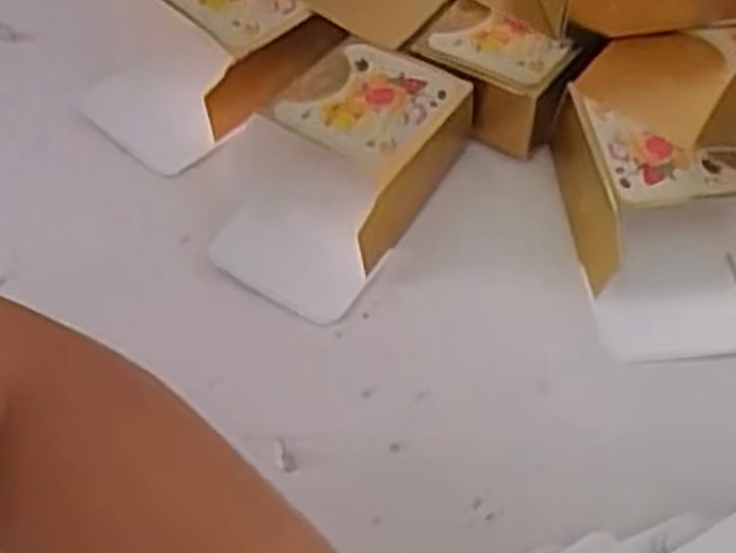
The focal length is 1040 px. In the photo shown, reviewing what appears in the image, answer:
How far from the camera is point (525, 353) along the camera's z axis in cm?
46.2

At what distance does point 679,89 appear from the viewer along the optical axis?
1.747ft

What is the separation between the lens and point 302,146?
48.1 centimetres

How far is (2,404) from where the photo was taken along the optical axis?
0.309m

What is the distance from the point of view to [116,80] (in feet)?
1.731

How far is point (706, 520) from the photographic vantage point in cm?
40.0

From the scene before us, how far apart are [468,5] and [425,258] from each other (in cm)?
14.6

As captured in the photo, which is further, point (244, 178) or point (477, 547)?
point (244, 178)

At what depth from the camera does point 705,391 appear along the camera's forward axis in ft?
1.489

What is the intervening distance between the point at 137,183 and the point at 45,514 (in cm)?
23.1

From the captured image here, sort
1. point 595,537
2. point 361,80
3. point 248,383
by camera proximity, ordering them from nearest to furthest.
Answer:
point 595,537
point 248,383
point 361,80

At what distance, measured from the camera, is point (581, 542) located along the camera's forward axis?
0.397m

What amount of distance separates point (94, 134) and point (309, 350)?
16.6 cm

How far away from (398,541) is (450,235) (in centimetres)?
15.8

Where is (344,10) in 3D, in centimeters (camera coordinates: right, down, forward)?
(-1.2, -13.8, 53.7)

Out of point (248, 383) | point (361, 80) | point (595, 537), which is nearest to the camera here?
point (595, 537)

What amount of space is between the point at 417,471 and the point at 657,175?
0.581 feet

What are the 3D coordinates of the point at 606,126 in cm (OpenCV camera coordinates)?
(11.4, -7.2, 49.5)

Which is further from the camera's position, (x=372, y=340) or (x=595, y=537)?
(x=372, y=340)

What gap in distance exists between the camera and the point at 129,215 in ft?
1.645

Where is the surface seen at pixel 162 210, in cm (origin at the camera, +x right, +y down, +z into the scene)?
(-9.7, -3.1, 49.7)

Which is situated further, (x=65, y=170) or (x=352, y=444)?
(x=65, y=170)

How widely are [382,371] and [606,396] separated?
0.319ft
